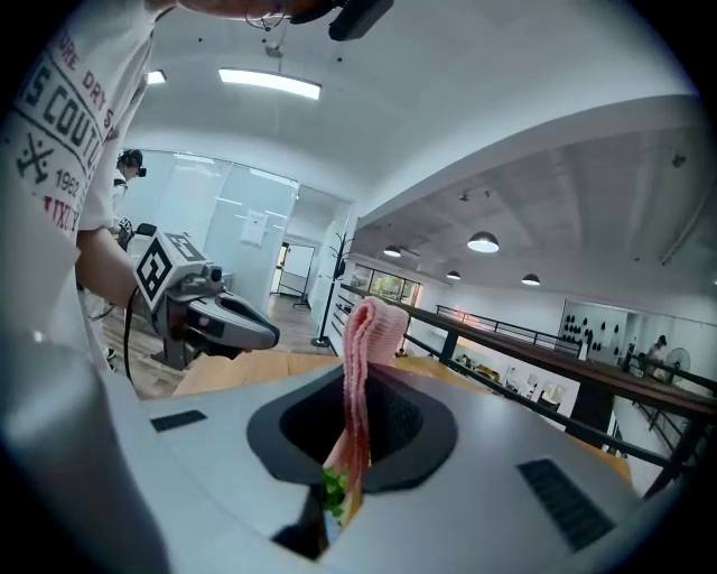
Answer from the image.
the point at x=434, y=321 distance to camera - 104 cm.
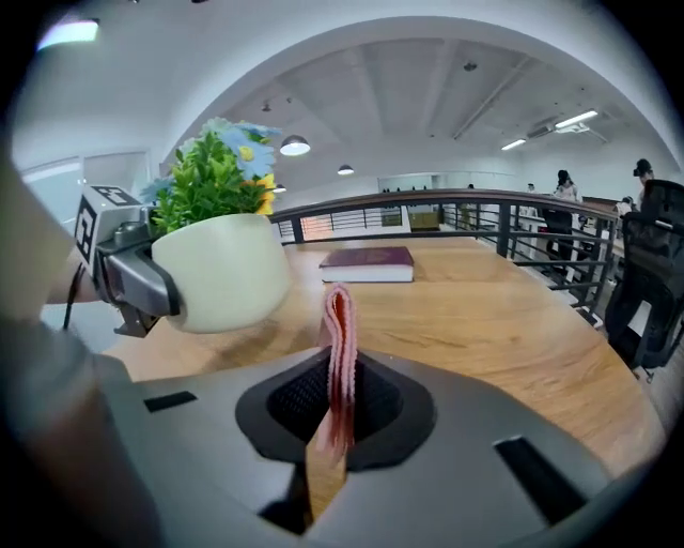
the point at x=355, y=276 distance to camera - 38 cm.
